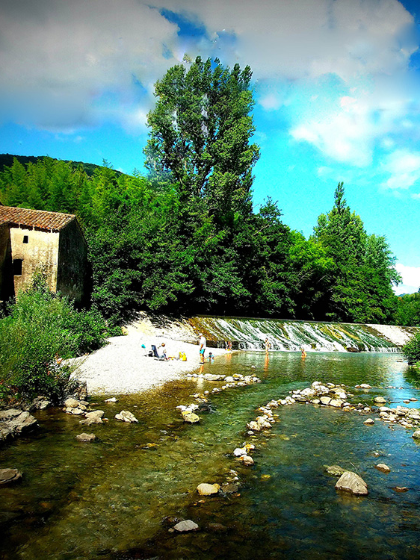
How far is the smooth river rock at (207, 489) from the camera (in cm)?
777.1
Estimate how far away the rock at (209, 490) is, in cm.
777.1
